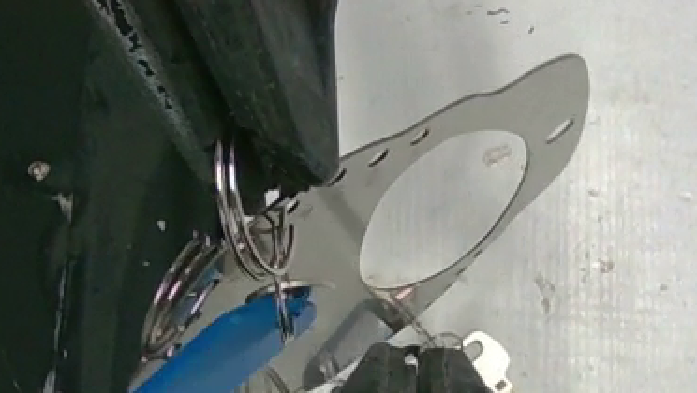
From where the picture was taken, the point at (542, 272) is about 314 millimetres away.
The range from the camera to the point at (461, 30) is 345 millimetres.
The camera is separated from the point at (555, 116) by 328 millimetres.
